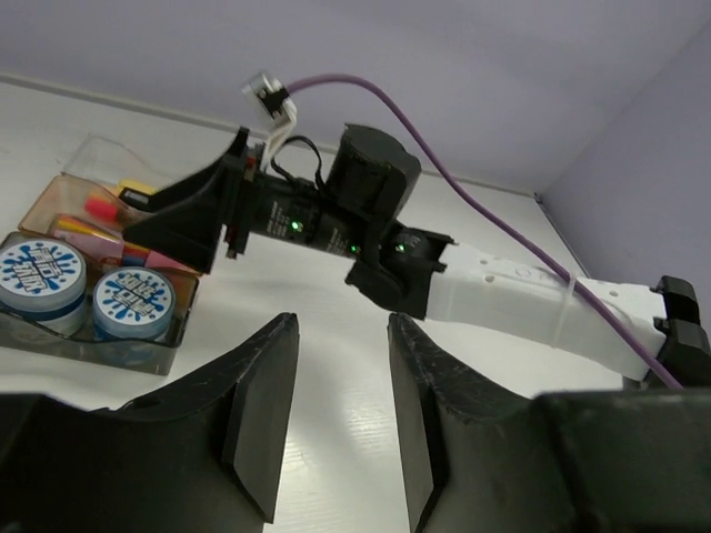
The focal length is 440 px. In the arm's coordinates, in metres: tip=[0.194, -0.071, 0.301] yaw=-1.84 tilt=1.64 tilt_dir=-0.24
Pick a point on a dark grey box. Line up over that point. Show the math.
Dark grey box: pixel (107, 352)
Where the gripper would land: (202, 527)
Gap right in the picture ~ -0.115 m
Gap up in the picture ~ 0.119 m
Picture right, in the arm's axes = (cos(yaw), sin(yaw)) = (cos(-1.84), sin(-1.84)) = (-0.266, -0.964)
Picture up, in the arm's axes = (-sin(yaw), cos(yaw)) = (0.964, -0.266)
Move = gap right * picture right + gap up * picture up = -0.115 * (-0.266, -0.964) + 0.119 * (0.964, -0.266) = (0.145, 0.079) m
New position = tip + move = (0.194, -0.071) + (0.145, 0.079) = (0.339, 0.008) m
Distance to move = sqrt(0.145**2 + 0.079**2) = 0.165 m
Already lined up (within 0.02 m)? 0.165 >= 0.02, so no
